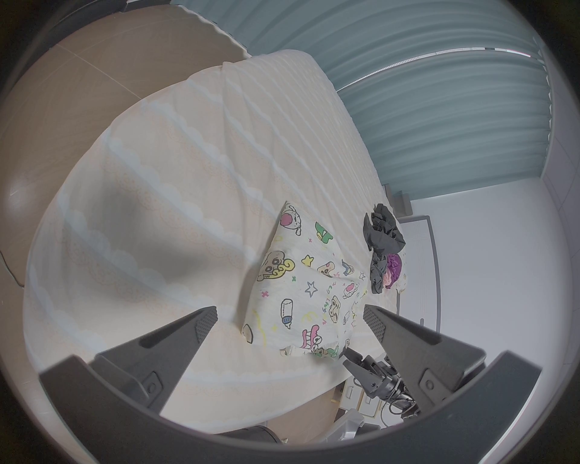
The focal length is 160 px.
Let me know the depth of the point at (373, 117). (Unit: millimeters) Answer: approximately 1082 mm
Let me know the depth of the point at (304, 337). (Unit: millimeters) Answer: approximately 182 mm
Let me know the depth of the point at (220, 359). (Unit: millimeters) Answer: approximately 133 mm
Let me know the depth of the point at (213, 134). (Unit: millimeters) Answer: approximately 175 mm
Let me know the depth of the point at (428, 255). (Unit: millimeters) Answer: approximately 1336 mm
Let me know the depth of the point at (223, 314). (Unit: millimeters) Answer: approximately 152 mm
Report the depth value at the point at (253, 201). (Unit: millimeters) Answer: approximately 214 mm
